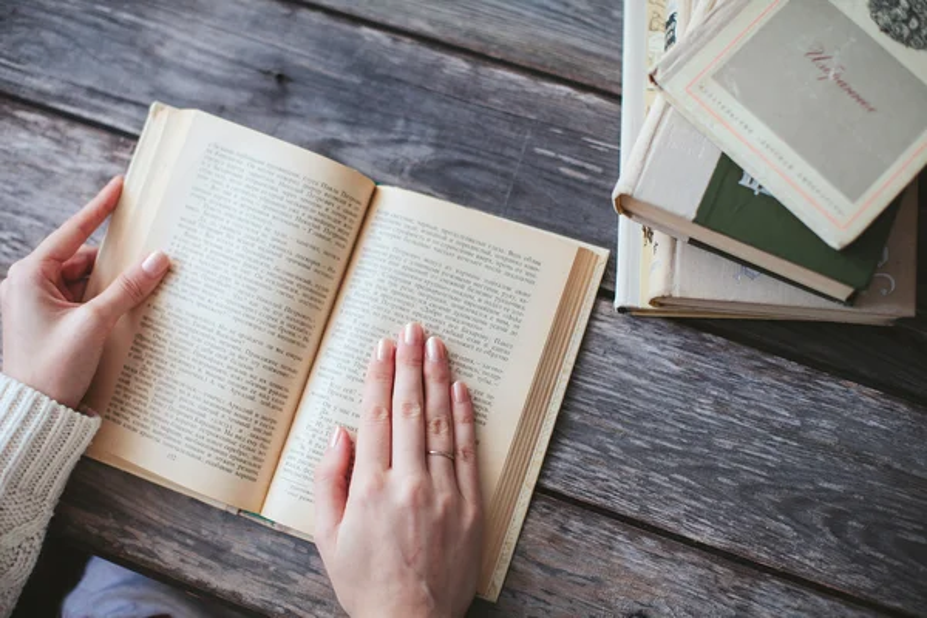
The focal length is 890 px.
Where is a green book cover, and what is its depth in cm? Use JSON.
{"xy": [785, 229], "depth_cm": 42.7}
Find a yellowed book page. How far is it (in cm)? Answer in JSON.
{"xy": [223, 302], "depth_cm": 49.9}
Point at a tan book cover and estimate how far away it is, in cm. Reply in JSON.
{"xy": [317, 322], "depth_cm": 50.5}
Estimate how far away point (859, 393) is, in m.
0.510
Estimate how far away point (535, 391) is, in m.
0.505
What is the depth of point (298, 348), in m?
0.501
